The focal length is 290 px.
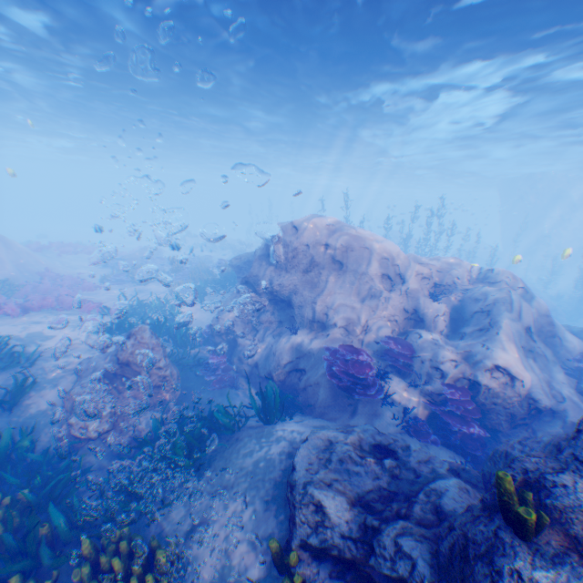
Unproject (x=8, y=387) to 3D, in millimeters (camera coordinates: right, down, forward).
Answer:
(-8005, 2720, 8250)

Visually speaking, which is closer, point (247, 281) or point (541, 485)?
point (541, 485)

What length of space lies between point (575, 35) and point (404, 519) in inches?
657

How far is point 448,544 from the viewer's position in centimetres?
342

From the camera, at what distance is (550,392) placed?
807cm

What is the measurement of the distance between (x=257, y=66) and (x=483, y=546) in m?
18.5

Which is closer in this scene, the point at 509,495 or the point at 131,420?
the point at 509,495

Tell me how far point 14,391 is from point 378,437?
9290mm

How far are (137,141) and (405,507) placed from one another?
41310 mm

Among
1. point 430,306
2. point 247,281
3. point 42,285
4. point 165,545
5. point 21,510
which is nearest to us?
point 165,545

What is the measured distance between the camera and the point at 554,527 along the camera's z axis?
122 inches

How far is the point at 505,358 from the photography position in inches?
300

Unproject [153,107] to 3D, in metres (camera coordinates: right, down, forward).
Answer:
(-10.36, -13.78, 21.89)

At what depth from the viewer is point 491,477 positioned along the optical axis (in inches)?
192

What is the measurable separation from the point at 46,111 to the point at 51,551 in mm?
32710

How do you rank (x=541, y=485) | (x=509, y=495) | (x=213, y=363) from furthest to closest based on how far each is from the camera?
1. (x=213, y=363)
2. (x=541, y=485)
3. (x=509, y=495)

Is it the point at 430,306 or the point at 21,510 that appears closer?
the point at 21,510

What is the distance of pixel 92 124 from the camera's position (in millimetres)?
27781

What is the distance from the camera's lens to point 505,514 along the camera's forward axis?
312 centimetres

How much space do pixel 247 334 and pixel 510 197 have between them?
4578 cm

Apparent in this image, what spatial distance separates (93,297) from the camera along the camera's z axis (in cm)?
1808

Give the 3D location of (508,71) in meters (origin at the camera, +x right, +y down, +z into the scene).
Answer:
(10.01, -10.14, 13.43)

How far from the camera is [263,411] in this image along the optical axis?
25.3ft
